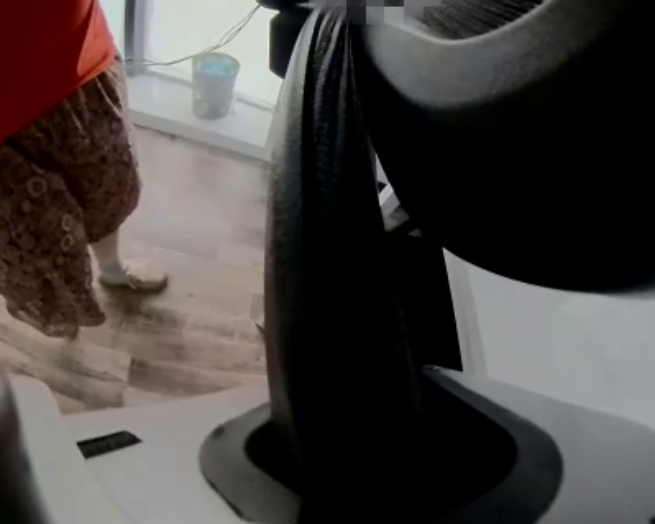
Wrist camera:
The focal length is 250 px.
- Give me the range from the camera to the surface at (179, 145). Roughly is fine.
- I'd estimate 46 inches.
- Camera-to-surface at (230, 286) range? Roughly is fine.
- 40 inches from the camera.
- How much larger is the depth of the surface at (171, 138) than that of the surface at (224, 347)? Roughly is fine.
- About 11 inches.
